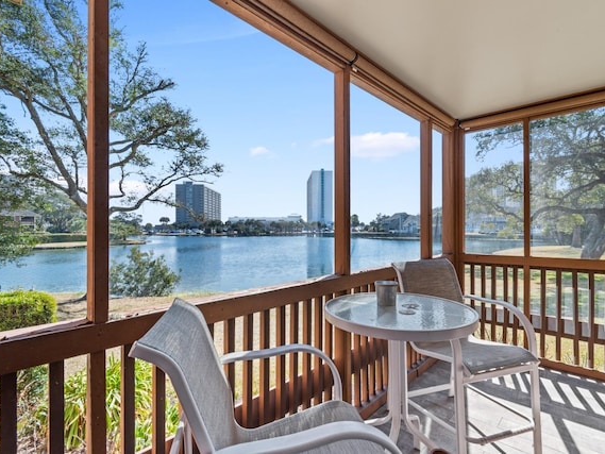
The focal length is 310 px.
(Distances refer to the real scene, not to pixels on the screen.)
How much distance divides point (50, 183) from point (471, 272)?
3.64 m

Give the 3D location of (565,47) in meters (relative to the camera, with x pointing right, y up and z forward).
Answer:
(1.74, 1.19, 2.05)

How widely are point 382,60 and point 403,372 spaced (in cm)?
209

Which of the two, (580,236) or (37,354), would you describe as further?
(580,236)

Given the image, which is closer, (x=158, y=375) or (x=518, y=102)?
(x=158, y=375)

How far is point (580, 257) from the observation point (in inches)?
112

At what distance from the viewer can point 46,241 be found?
1.12m

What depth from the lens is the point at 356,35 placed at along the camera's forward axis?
1968mm

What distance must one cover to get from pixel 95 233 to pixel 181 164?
587 millimetres

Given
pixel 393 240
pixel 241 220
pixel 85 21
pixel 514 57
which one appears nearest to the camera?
pixel 85 21

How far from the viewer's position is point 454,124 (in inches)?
136

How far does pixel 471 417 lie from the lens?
2190 mm

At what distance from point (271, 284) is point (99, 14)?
1398 millimetres

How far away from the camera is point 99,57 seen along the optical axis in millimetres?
1138

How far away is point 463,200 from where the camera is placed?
3.49m

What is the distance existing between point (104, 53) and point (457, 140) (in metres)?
3.40

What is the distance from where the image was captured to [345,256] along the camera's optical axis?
7.03 feet

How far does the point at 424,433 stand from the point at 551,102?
10.0ft

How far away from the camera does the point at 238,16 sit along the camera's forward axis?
1608 millimetres

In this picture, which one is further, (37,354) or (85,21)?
(85,21)

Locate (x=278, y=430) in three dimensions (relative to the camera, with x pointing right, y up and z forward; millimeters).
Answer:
(-89, -752, 1168)

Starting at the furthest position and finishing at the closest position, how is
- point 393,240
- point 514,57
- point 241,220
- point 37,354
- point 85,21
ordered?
1. point 393,240
2. point 514,57
3. point 241,220
4. point 85,21
5. point 37,354

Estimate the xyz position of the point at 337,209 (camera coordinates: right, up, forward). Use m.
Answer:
(0.24, 0.12, 2.12)
